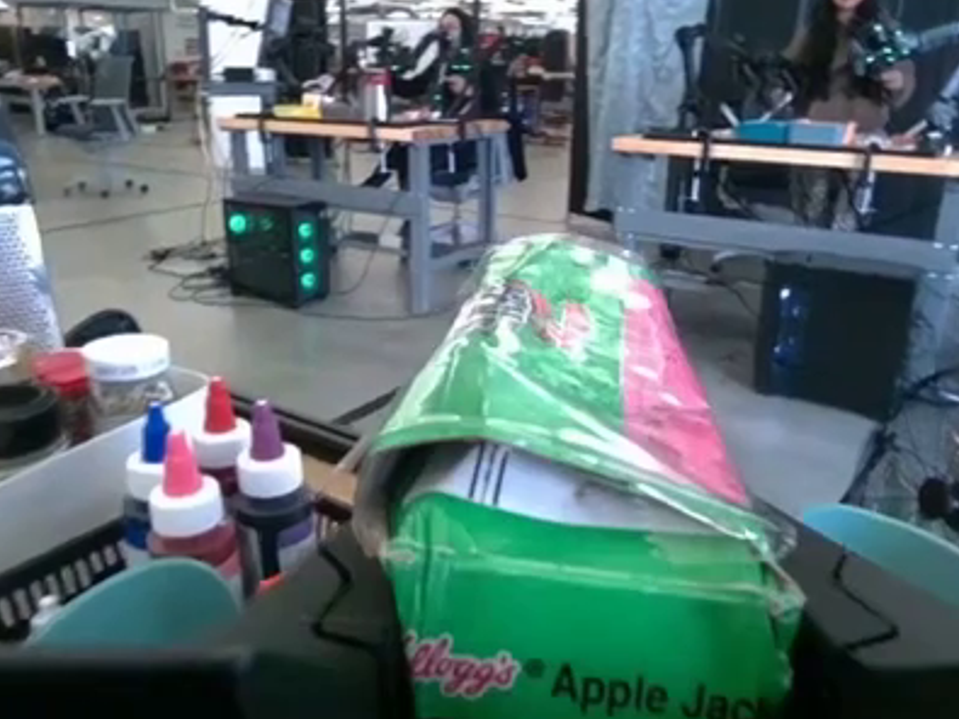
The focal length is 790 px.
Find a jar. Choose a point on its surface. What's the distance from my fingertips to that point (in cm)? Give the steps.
Where the fingertips would meet: at (565, 486), depth ≈ 10.9 cm
Jar: at (129, 358), depth ≈ 43.2 cm
Ahead = object depth − fingertip depth = 43.2 − 10.9 = 32.3 cm
Right of the fingertips ≈ -20.7 cm
Down from the fingertips ≈ -1.5 cm
Straight-line distance = √(ahead² + right² + down²) = √(32.3² + (-20.7)² + (-1.5)²) = 38.4 cm
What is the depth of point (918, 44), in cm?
293.7
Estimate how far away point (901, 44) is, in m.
2.959
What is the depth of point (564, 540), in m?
0.066
